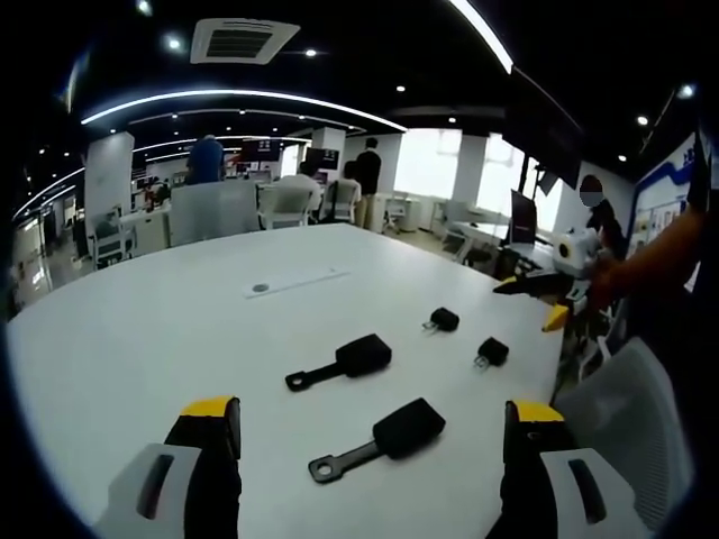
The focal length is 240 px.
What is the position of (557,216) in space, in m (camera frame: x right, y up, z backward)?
(3.166, 1.197, -2.967)

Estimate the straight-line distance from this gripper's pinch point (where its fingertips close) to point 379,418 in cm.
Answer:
17.9

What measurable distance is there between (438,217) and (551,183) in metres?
3.56

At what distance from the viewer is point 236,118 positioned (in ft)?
12.96

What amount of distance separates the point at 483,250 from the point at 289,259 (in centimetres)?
231.6

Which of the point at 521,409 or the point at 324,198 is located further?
the point at 324,198

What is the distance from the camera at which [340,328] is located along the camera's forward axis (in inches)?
16.74

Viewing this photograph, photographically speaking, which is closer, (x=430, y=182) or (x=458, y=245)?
(x=458, y=245)

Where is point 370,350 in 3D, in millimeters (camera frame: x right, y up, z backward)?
(0, -93, -338)

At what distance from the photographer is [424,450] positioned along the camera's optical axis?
22.1 centimetres

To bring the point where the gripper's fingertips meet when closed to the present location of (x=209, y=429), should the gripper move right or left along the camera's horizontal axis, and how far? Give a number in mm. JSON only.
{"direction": "left", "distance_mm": 63}

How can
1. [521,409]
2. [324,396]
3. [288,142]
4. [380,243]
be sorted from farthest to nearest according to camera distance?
[288,142]
[380,243]
[324,396]
[521,409]

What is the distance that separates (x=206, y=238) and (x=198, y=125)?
5.58 metres

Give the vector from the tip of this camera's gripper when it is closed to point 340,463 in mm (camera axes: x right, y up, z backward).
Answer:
(-34, -126, -82)

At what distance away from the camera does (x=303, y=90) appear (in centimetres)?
331.5

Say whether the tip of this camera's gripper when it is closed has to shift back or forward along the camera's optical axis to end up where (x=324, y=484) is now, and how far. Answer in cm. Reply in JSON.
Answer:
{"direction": "forward", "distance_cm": 5.8}

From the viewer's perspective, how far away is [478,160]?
150.97 inches

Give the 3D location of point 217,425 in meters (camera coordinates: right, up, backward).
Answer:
(-0.058, -0.053, -0.065)

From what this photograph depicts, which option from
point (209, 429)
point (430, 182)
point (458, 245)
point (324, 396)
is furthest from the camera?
point (430, 182)

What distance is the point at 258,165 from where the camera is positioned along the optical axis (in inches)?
126.99

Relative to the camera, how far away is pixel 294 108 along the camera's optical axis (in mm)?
4031

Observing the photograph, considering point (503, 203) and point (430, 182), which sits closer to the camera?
point (503, 203)

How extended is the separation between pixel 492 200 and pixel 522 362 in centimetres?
437.7

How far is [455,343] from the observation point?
418 mm

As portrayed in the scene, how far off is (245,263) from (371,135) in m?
6.37

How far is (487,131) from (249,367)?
5.13 m

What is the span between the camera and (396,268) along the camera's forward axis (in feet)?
2.40
